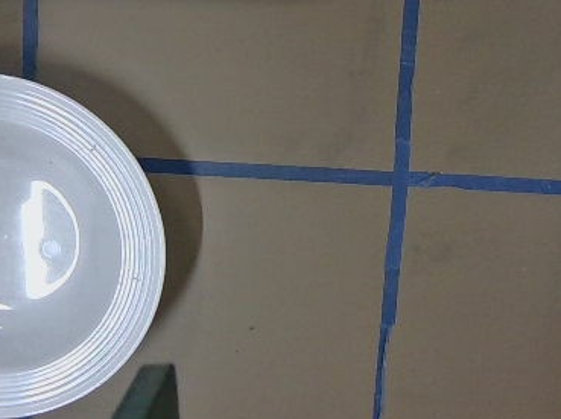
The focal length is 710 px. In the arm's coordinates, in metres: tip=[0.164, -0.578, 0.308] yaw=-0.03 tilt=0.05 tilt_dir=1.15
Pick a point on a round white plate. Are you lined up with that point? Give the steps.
Round white plate: pixel (6, 231)
Spot straight below the gripper: (347, 177)
Error right in the image ≈ -0.226 m
Error up in the image ≈ -0.029 m
Image right, in the arm's axes = (cos(yaw), sin(yaw)) = (cos(-0.03), sin(-0.03)) = (1.000, -0.030)
Image up, in the arm's axes = (-sin(yaw), cos(yaw)) = (0.030, 1.000)
Move = error right × image right + error up × image up = -0.226 × (1.000, -0.030) + (-0.029) × (0.030, 1.000) = (-0.227, -0.022) m
New position = tip + move = (0.164, -0.578) + (-0.227, -0.022) = (-0.063, -0.600) m
Distance to move = √((-0.227)² + (-0.022)²) = 0.228 m
Lined up (within 0.02 m)? 0.228 ≥ 0.02, so no
